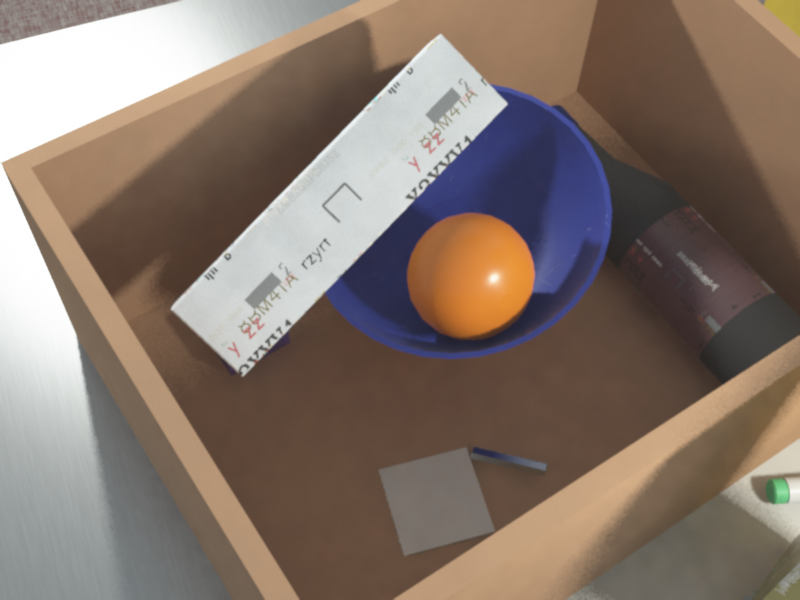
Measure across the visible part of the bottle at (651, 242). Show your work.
Physical span ≈ 5.8 cm
Endpoints: (620, 271), (691, 206)
Span in pixels = sqrt((691 - 620)^2 + (271 - 206)^2) = 96 px
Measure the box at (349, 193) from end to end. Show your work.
Physical span ≈ 18.9 cm
Endpoints: (206, 342), (472, 68)
Span in pixels = sqrt((472 - 206)^2 + (342 - 68)^2) = 382 px
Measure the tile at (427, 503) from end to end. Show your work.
Physical span ≈ 5.3 cm
Endpoints: (391, 513), (480, 489)
Span in pixels = sqrt((480 - 391)^2 + (513 - 489)^2) = 92 px
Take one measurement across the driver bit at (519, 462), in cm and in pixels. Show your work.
Physical span ≈ 4.3 cm
Endpoints: (472, 452), (545, 469)
Span in pixels = sqrt((545 - 472)^2 + (469 - 452)^2) = 75 px
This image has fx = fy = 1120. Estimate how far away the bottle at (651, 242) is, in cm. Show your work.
Depth = focal length * physical span / span in pixels = 1120 * 5.8 / 96 = 67.7 cm
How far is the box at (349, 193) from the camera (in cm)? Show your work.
Depth = focal length * physical span / span in pixels = 1120 * 18.9 / 382 = 55.4 cm
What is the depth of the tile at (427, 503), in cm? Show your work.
Depth = focal length * physical span / span in pixels = 1120 * 5.3 / 92 = 64.5 cm
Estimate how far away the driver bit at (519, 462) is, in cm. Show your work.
Depth = focal length * physical span / span in pixels = 1120 * 4.3 / 75 = 64.2 cm
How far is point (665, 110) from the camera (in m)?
0.733
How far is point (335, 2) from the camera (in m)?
0.859
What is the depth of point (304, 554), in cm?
62.7
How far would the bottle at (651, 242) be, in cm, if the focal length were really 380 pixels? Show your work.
Depth = focal length * physical span / span in pixels = 380 * 5.8 / 96 = 23.0 cm
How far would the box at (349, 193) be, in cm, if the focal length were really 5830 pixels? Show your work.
Depth = focal length * physical span / span in pixels = 5830 * 18.9 / 382 = 288.4 cm
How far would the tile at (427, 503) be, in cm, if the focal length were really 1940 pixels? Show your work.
Depth = focal length * physical span / span in pixels = 1940 * 5.3 / 92 = 111.8 cm
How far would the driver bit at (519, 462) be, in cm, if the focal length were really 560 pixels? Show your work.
Depth = focal length * physical span / span in pixels = 560 * 4.3 / 75 = 32.1 cm
